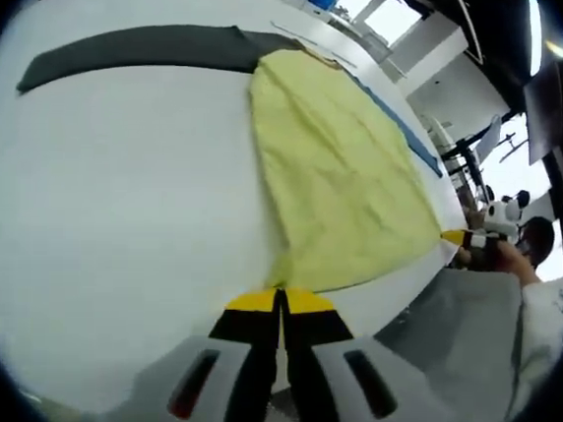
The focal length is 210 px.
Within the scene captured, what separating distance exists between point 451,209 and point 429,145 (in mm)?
280

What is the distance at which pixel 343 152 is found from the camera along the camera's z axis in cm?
22.1

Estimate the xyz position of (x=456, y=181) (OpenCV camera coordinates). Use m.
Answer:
(1.826, -0.280, 1.574)

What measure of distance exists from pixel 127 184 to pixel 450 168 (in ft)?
7.394

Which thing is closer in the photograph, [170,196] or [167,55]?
[170,196]

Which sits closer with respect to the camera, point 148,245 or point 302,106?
point 148,245

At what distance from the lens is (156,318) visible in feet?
0.289

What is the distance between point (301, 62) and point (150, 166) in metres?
0.300

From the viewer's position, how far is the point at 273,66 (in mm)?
227

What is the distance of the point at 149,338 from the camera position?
8.0cm

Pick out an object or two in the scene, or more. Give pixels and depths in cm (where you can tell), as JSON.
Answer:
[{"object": "yellow garment", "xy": [339, 168], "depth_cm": 20.6}, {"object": "dark grey strip", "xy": [132, 50]}, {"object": "white table", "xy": [102, 217], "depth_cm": 8.9}]

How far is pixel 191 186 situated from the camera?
127 millimetres

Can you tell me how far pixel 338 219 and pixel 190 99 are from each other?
0.169 metres

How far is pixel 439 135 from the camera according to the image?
5.341ft

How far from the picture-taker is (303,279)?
0.143 meters

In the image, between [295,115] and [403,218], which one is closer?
[295,115]

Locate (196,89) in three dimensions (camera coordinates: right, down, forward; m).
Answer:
(-0.080, -0.114, 0.159)

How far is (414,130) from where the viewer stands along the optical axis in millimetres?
532
